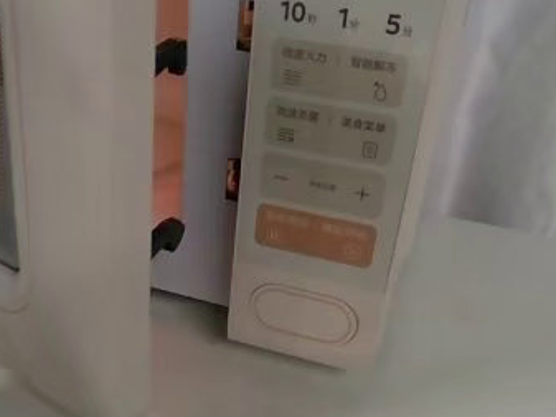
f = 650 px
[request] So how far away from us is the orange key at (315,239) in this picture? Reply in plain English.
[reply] The range from the camera to the orange key at (315,239) is 319 millimetres.
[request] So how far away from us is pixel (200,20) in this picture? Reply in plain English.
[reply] The range from the camera to pixel (200,20) is 293 millimetres.
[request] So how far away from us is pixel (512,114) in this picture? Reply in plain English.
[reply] The range from the camera to pixel (512,114) is 609 millimetres.
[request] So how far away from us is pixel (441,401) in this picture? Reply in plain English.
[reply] The range from the camera to pixel (441,401) is 354 millimetres.
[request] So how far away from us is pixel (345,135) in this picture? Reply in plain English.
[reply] The range from the camera to pixel (345,135) is 295 millimetres.
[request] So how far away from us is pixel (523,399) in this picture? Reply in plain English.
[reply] The range from the camera to pixel (523,399) is 363 millimetres.
